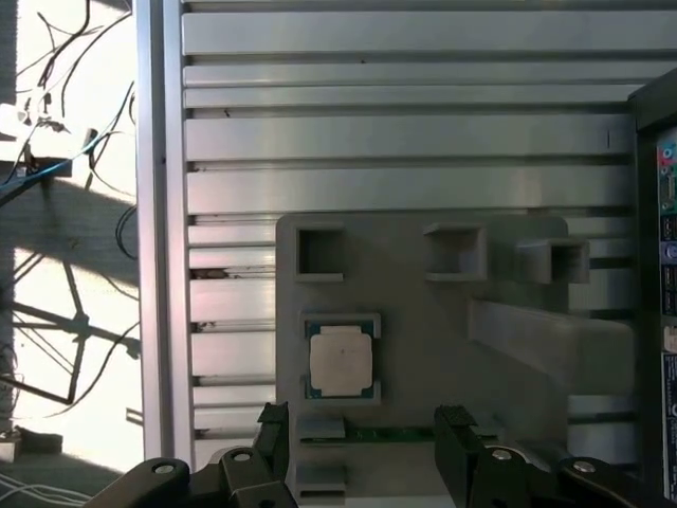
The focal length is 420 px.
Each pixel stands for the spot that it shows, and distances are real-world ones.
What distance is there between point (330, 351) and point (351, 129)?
0.163 metres

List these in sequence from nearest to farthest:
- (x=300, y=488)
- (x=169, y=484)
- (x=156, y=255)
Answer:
(x=169, y=484) → (x=300, y=488) → (x=156, y=255)

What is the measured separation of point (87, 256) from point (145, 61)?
3.255 feet

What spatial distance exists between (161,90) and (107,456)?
1171mm

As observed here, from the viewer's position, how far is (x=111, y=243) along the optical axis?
1132 mm

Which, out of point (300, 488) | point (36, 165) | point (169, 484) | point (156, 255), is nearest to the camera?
point (169, 484)

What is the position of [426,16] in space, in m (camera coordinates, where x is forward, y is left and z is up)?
(0.315, -0.067, 0.184)

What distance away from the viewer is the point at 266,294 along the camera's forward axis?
0.310 m

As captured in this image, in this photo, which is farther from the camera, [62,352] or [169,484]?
[62,352]

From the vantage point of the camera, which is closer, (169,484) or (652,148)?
(169,484)

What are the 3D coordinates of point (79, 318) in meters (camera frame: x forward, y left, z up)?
(1.128, 0.703, -0.160)

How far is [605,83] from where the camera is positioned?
319 millimetres

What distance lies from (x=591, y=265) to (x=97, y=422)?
1258 mm

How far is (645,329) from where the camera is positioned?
0.303 meters

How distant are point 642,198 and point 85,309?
4.080 feet

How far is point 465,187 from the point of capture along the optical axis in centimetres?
31.5

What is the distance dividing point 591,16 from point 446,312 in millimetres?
255

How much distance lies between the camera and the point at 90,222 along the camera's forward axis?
3.706 feet

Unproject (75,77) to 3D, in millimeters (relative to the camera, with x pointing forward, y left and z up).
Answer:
(1132, 720, 497)

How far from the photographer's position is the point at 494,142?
1.037 ft

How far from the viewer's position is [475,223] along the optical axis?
27.0 centimetres

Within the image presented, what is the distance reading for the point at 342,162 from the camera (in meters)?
0.314

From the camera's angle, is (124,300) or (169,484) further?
(124,300)
